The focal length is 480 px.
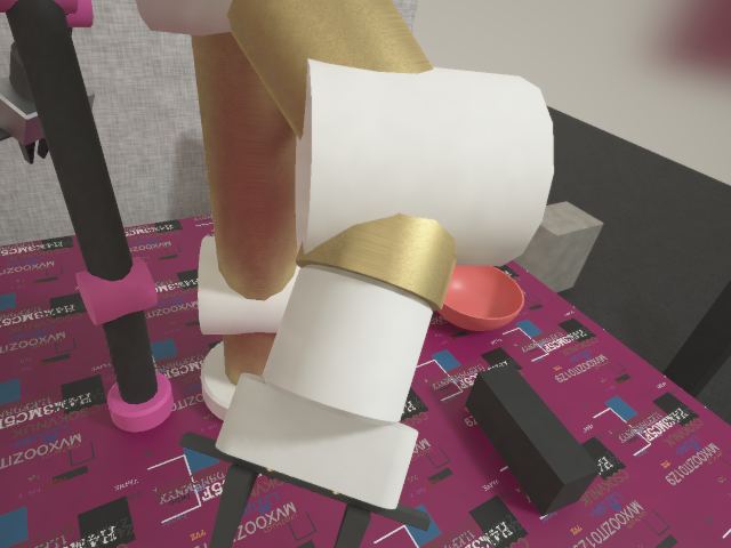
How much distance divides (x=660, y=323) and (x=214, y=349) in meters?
2.447

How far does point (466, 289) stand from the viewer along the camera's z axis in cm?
85.0

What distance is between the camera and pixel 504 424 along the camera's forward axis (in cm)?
57.9

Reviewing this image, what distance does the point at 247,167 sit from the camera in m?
0.343

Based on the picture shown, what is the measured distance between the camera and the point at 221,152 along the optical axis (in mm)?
339

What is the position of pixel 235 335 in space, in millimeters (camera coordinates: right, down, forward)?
(-144, 68, 533)

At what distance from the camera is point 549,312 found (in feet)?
2.787

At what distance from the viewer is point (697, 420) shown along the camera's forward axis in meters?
0.687

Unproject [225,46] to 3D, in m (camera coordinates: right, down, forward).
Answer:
(-0.079, -0.129, 0.272)

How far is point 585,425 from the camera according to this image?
65.3 centimetres

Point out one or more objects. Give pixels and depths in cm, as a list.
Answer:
- bowl (481, 298): 84.1 cm
- block (530, 440): 54.0 cm

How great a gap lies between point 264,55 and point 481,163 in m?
0.122

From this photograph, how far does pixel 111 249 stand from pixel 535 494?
51.8 centimetres

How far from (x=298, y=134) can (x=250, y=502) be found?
0.412 metres

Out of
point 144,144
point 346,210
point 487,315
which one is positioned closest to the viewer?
point 346,210

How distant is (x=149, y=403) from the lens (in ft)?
1.799

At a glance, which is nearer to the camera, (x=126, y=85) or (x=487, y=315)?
(x=487, y=315)

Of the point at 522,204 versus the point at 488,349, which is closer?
the point at 522,204
